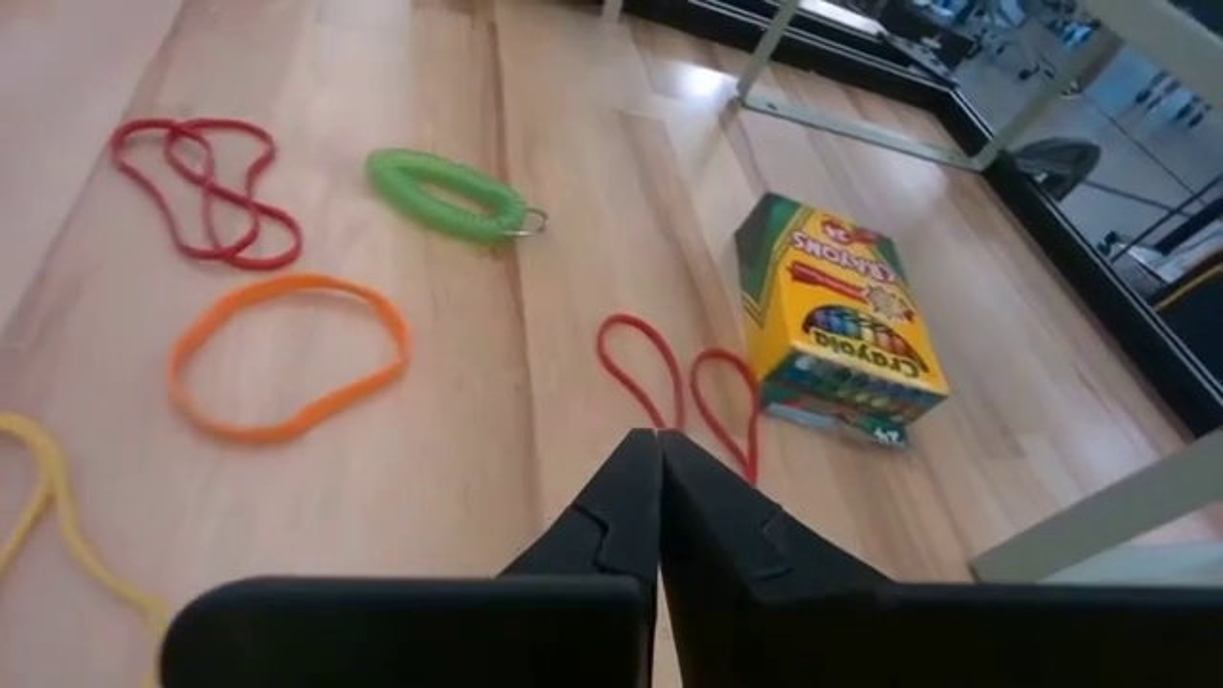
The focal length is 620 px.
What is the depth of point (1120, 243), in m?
2.775
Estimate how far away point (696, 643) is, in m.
0.074
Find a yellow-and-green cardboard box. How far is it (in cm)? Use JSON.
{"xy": [837, 316], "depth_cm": 24.7}
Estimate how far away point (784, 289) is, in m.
0.244
